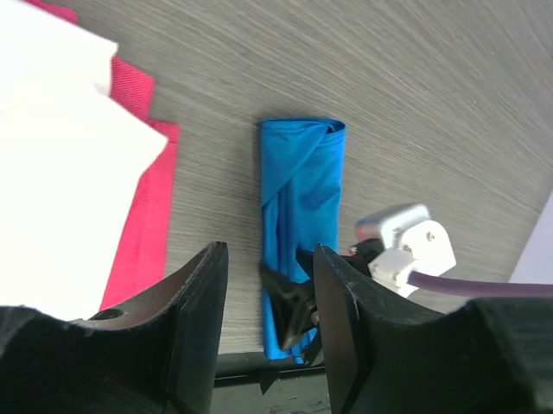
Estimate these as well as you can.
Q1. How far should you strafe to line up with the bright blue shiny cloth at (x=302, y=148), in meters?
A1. Right 0.027 m

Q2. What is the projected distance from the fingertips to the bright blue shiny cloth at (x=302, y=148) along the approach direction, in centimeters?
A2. About 15.2 cm

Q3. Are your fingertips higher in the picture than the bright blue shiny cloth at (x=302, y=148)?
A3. No

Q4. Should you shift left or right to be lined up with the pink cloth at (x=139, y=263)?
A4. Left

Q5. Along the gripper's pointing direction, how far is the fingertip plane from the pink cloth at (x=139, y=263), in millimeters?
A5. About 54 mm

